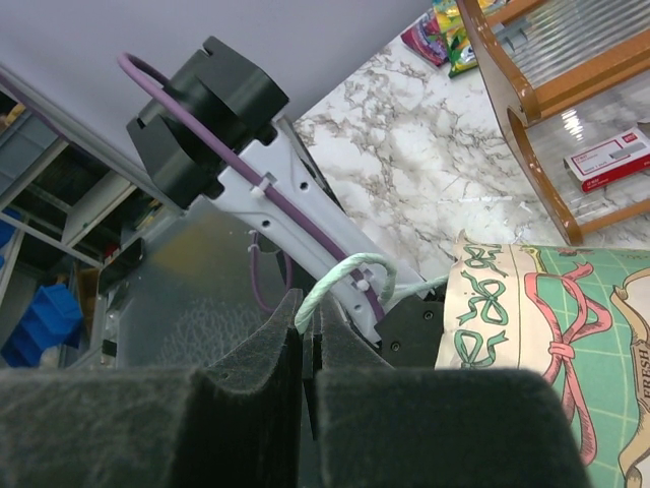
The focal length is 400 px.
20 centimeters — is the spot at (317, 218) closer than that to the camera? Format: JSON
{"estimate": false}
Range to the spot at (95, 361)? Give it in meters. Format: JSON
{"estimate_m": 0.745}
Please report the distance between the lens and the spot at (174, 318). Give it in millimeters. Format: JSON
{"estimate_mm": 703}
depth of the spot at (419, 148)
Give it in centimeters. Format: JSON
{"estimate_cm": 57.7}
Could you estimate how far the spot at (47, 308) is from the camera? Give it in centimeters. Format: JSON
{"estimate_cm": 221.8}
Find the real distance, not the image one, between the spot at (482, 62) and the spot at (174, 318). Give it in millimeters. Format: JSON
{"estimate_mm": 610}
